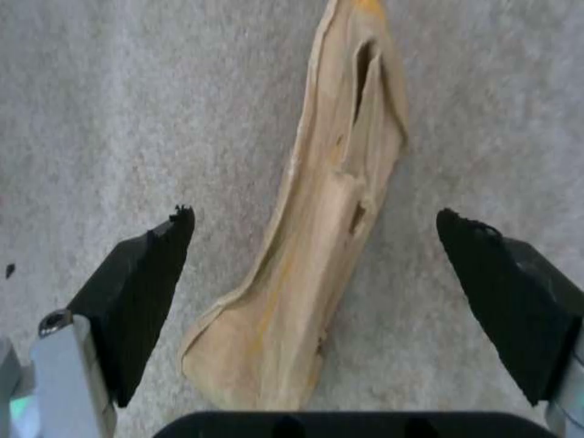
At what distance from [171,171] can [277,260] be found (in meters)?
0.104

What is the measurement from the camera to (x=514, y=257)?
0.277 feet

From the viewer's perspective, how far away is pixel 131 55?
0.714ft

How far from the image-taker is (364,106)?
112mm

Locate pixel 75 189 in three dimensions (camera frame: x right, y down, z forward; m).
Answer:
(-0.169, -0.018, 0.228)

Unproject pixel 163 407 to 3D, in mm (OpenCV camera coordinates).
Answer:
(-90, 98, 205)

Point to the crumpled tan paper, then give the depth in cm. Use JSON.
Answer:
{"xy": [328, 213], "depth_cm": 11.4}

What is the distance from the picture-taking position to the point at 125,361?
7.6 cm

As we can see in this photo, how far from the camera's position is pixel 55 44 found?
23.6 cm

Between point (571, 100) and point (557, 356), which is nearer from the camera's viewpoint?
point (557, 356)

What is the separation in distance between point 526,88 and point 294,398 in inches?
6.54

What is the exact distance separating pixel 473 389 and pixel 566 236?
0.075 metres

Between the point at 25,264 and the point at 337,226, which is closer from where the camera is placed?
the point at 337,226

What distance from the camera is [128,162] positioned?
0.711 ft

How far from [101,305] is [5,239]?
0.855 ft

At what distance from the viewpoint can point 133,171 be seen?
0.215 m

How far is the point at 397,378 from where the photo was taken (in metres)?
0.168

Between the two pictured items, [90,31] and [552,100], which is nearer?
[552,100]
